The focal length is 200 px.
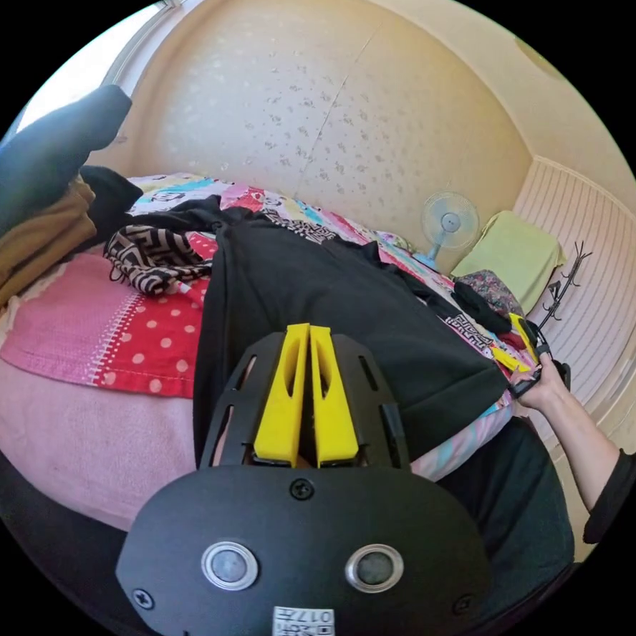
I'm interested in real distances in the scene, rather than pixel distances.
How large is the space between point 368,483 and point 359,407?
32 mm

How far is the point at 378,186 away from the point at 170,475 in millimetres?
1996

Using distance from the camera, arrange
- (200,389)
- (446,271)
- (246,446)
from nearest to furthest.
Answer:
(246,446) < (200,389) < (446,271)

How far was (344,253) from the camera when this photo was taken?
54.8 cm

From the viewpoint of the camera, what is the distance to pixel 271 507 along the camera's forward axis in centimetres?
3.7

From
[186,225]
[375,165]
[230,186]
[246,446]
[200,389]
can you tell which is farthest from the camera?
[375,165]

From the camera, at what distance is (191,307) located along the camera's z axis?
159 millimetres

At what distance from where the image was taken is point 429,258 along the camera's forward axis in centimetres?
154.5

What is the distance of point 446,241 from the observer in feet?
4.759

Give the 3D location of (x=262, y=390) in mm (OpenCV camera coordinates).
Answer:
(-23, 30, 78)

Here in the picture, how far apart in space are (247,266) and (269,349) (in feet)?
0.607

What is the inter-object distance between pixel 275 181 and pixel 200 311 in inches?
63.30

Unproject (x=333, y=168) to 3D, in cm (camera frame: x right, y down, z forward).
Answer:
(13.3, -119.5, 137.5)

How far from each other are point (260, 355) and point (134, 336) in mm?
108

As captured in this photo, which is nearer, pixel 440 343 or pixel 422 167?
pixel 440 343

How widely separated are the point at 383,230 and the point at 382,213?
165 millimetres

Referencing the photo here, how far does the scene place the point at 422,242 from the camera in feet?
6.276

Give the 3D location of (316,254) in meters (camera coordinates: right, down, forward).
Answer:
(-0.002, -0.134, 0.417)

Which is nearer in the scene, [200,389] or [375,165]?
[200,389]

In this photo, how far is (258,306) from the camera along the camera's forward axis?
18.5cm

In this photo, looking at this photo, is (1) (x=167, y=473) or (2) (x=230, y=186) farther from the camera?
(2) (x=230, y=186)

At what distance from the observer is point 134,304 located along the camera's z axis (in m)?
0.132

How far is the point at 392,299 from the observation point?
0.382 m
